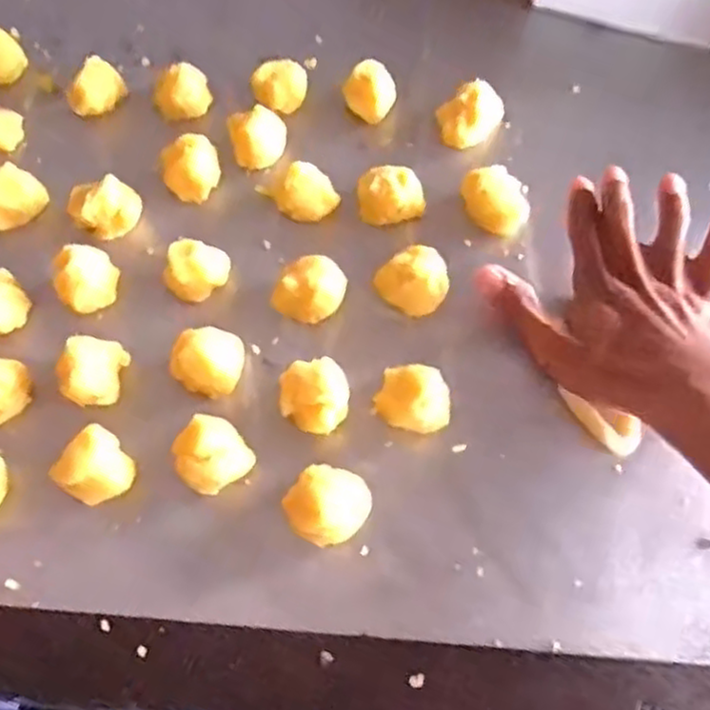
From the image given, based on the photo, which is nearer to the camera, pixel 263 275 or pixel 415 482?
pixel 415 482

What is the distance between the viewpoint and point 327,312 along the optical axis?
1.274 feet

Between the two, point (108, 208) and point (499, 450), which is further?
point (108, 208)

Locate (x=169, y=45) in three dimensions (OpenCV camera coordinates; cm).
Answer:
(-12.1, -20.2, 48.6)

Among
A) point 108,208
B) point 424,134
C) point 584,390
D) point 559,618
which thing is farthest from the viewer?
point 424,134

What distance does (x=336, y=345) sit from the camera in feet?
1.291

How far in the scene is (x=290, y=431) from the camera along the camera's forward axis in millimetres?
365

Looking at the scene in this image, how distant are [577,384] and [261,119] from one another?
0.764ft

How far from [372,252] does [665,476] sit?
19.2cm

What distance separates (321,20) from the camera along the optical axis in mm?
499

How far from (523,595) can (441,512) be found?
2.03 inches

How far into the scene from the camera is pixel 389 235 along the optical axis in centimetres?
42.5

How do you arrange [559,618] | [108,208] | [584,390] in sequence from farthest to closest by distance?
[108,208] > [584,390] > [559,618]

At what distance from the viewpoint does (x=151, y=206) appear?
0.434 metres

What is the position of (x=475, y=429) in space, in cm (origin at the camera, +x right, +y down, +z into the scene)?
(6.0, 3.7, 36.9)

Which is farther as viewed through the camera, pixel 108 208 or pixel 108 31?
pixel 108 31

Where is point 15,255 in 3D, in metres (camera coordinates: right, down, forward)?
(-0.196, -0.057, 0.429)

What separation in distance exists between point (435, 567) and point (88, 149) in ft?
1.062

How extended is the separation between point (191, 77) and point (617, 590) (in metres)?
0.366

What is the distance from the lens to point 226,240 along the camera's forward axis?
0.423 m

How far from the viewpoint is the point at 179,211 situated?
434 mm

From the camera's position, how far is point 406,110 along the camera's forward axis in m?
0.471

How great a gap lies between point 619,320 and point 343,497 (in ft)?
0.520
